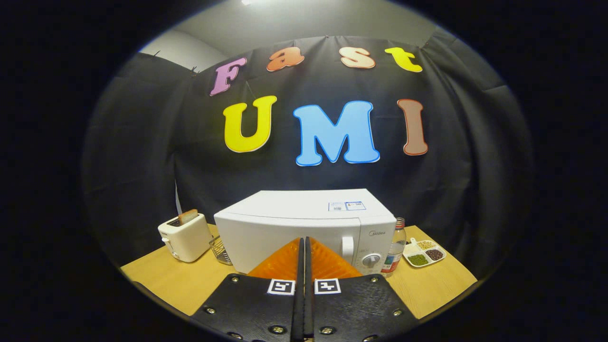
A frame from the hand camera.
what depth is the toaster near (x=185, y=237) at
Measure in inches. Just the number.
14.3
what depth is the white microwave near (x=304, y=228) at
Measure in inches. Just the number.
10.3
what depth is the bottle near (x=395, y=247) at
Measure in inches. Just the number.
10.9
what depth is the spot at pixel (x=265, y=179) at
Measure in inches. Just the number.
27.8
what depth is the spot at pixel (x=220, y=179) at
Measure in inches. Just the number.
29.0
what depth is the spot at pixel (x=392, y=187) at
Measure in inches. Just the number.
23.1
